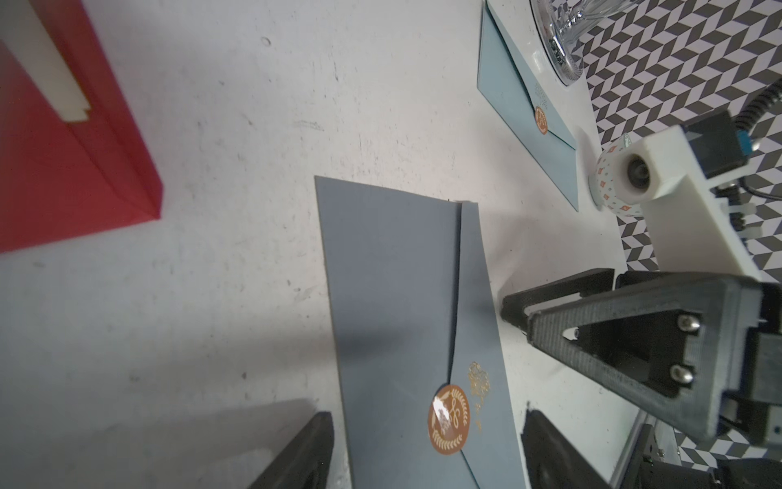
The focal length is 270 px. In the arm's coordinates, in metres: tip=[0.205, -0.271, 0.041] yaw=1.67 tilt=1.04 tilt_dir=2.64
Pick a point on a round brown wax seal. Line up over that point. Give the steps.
Round brown wax seal: pixel (449, 410)
Going straight down, the gripper lands at: (370, 407)
Offset right in the image ≈ 0.050 m
Offset up in the image ≈ -0.005 m
Image right, in the arm's axes = (cos(yaw), sin(yaw)) = (cos(1.67), sin(1.67)) = (-0.099, 0.995)
Image up, in the arm's axes = (-sin(yaw), cos(yaw)) = (-0.995, -0.099)
Move = offset right × image right + offset up × image up = 0.050 × (-0.099, 0.995) + (-0.005) × (-0.995, -0.099) = (0.000, 0.050) m
Goal = tip + move = (0.205, -0.271) + (0.000, 0.050) = (0.205, -0.221) m
Distance to move = √(0.000² + 0.050²) = 0.050 m
Lined up already (within 0.02 m)? 0.050 ≥ 0.02, so no
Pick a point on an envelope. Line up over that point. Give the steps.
Envelope: pixel (509, 85)
Going straight down, the gripper lands at: (370, 407)
Offset right in the image ≈ 0.142 m
Offset up in the image ≈ 0.266 m
Image right, in the arm's axes = (cos(yaw), sin(yaw)) = (cos(1.67), sin(1.67)) = (-0.099, 0.995)
Image up, in the arm's axes = (-sin(yaw), cos(yaw)) = (-0.995, -0.099)
Move = offset right × image right + offset up × image up = 0.142 × (-0.099, 0.995) + 0.266 × (-0.995, -0.099) = (-0.279, 0.115) m
Goal = tip + move = (0.205, -0.271) + (-0.279, 0.115) = (-0.074, -0.156) m
Distance to move = √((-0.279)² + 0.115²) = 0.302 m
Lined up already (within 0.02 m)? 0.302 ≥ 0.02, so no
